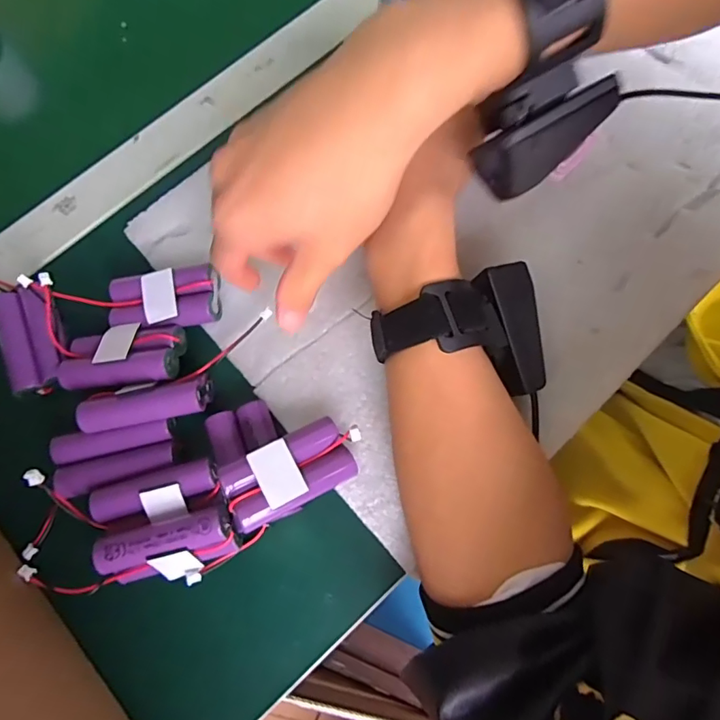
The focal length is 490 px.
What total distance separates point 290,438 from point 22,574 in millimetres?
158

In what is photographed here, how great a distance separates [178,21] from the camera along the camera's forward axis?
0.714 meters

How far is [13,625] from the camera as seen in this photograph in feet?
0.744

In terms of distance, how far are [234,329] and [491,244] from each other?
0.550 feet

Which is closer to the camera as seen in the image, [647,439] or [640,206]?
[640,206]

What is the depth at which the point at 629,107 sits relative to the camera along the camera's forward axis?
327 mm

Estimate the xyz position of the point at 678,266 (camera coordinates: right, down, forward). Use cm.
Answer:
(19.3, -5.7, 29.8)

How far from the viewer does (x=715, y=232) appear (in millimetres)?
304

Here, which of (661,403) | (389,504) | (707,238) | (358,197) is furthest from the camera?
(661,403)

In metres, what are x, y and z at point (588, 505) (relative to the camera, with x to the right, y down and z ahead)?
(0.188, 0.120, 0.403)

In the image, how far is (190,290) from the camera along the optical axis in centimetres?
29.2

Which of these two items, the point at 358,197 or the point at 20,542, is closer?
the point at 358,197

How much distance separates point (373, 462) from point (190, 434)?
109 mm

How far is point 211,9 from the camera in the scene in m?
0.693

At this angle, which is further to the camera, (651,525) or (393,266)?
(651,525)

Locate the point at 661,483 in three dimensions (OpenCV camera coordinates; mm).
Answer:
(228, 93, 372)

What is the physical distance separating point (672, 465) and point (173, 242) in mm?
394

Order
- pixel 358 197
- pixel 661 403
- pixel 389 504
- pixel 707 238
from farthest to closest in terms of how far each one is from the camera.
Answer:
pixel 661 403 → pixel 707 238 → pixel 389 504 → pixel 358 197

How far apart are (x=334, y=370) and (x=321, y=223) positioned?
0.335ft

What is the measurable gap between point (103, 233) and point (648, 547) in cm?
44.7

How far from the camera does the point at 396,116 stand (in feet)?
0.599

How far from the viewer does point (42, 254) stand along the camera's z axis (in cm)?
33.0

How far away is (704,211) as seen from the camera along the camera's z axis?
30.7 cm
